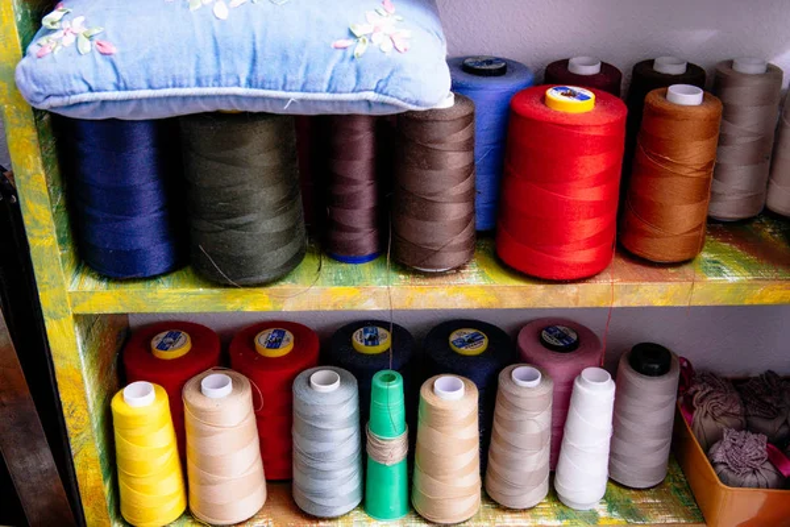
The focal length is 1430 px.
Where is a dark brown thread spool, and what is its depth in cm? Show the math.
Pixel: (435, 187)
Edge pixels: (429, 272), (454, 95)
Apparent size = sqrt((454 - 429)**2 + (272 - 95)**2) = 179 px
True size ~ 15.8 cm
Depth = focal length * true size / apparent size = 1430 * 15.8 / 179 = 126.2 cm
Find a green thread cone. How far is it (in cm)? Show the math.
Pixel: (386, 427)
Edge pixels: (386, 519), (387, 370)
Apparent size = sqrt((387 - 386)**2 + (519 - 370)**2) = 149 px
True size ~ 14.8 cm
Depth = focal length * true size / apparent size = 1430 * 14.8 / 149 = 142.0 cm
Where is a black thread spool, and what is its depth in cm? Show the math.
Pixel: (242, 196)
Edge pixels: (233, 113), (253, 285)
Apparent size = sqrt((253 - 233)**2 + (285 - 113)**2) = 173 px
True size ~ 14.9 cm
Depth = focal length * true size / apparent size = 1430 * 14.9 / 173 = 123.2 cm
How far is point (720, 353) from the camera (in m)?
1.60
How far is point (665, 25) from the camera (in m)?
1.41
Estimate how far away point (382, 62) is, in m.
1.13
